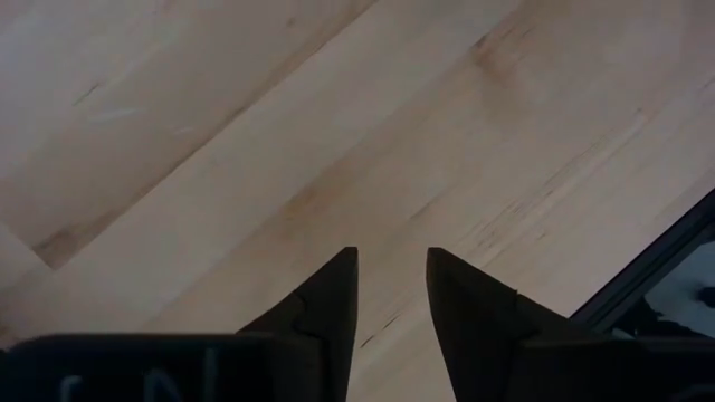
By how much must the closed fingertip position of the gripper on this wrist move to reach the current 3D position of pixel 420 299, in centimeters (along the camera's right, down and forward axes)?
(2.2, 3.1, 8.1)

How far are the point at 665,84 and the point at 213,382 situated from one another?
0.25 metres

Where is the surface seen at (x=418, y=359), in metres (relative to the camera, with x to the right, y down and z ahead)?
(0.031, 0.083, 0.194)

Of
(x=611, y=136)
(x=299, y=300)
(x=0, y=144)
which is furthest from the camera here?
(x=611, y=136)

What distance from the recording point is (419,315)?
192 millimetres

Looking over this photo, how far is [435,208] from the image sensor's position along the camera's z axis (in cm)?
18.7

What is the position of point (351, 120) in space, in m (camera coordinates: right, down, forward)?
(-0.004, -0.042, 0.179)

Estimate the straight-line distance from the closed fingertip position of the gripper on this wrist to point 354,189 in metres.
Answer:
0.08

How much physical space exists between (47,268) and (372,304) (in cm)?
15.8

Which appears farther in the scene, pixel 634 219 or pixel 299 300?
pixel 634 219

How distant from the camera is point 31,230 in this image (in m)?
0.17

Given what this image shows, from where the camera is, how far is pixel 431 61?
0.18 meters

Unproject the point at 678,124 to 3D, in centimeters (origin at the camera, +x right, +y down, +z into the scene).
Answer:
(17.5, -4.4, 19.7)

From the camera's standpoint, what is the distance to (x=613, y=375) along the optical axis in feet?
0.13

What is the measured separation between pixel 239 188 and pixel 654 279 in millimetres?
230

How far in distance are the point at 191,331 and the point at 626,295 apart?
234 millimetres

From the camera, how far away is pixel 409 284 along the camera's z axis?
0.19 meters

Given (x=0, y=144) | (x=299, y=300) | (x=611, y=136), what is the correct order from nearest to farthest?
(x=299, y=300) < (x=0, y=144) < (x=611, y=136)

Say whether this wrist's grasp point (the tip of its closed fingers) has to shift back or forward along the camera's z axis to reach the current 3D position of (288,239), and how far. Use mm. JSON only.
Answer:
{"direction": "forward", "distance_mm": 71}

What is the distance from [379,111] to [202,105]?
8.5cm

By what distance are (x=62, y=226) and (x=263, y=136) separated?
10.3 centimetres

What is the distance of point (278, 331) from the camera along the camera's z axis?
59 mm

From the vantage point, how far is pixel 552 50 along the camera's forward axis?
18.6 cm

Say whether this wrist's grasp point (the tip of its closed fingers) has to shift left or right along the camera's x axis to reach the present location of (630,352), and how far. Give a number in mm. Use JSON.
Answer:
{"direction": "right", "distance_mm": 17}

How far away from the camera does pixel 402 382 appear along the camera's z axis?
19.5 centimetres

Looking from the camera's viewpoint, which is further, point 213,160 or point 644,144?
point 644,144
